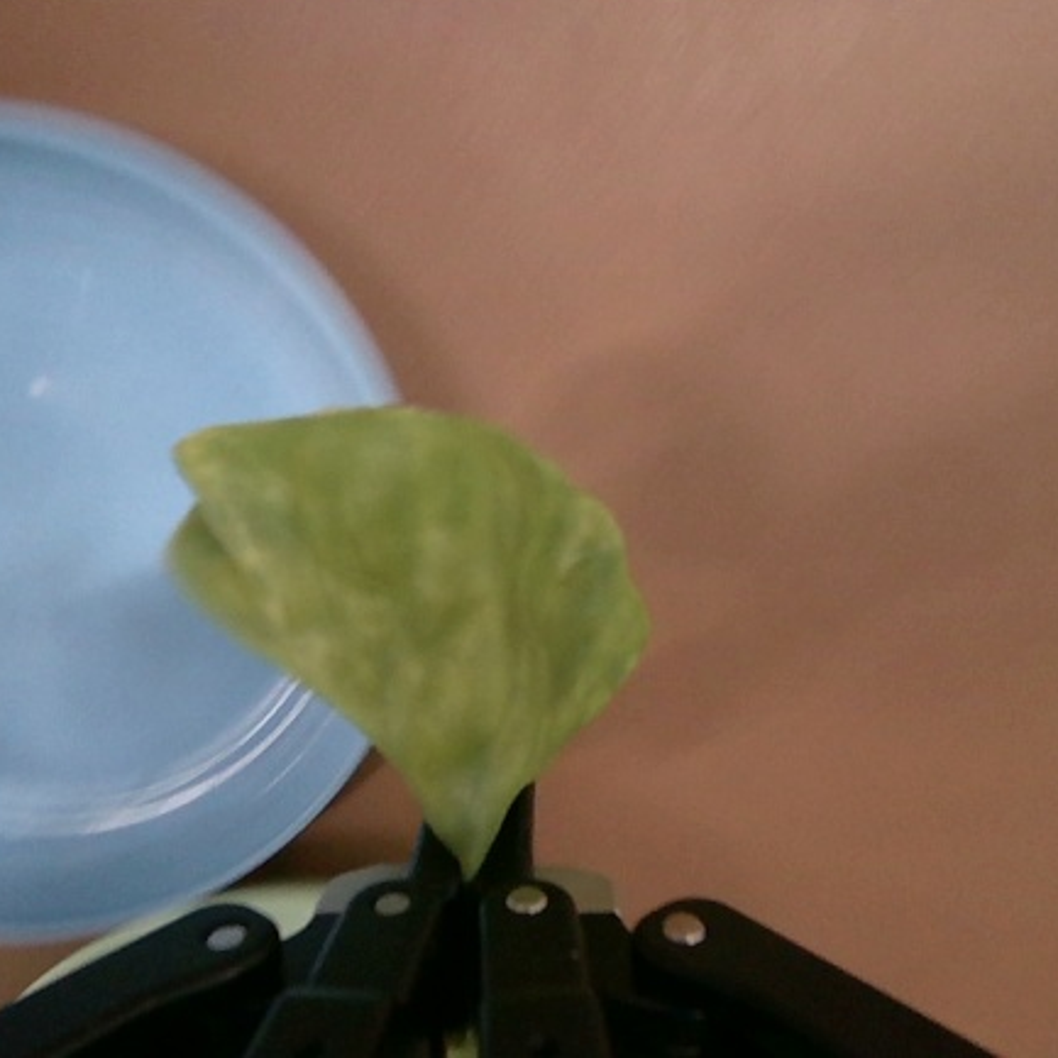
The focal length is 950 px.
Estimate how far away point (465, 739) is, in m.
0.126
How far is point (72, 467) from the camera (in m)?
0.229
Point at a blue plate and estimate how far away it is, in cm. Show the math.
Position in the image: (15, 746)
Edge pixels: (75, 118), (75, 934)
Size in pixels = 934 - 118 = 816 px
True size ≈ 19.9 cm
Depth = focal length * true size / size in pixels = 950 * 19.9 / 816 = 23.2 cm
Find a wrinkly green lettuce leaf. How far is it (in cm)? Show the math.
Position in the image: (389, 550)
Edge pixels: (271, 423), (575, 731)
Size in pixels = sqrt((575 - 271)^2 + (731 - 423)^2) = 433 px
True size ≈ 6.2 cm
Depth = focal length * true size / size in pixels = 950 * 6.2 / 433 = 13.6 cm
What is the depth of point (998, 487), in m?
0.257
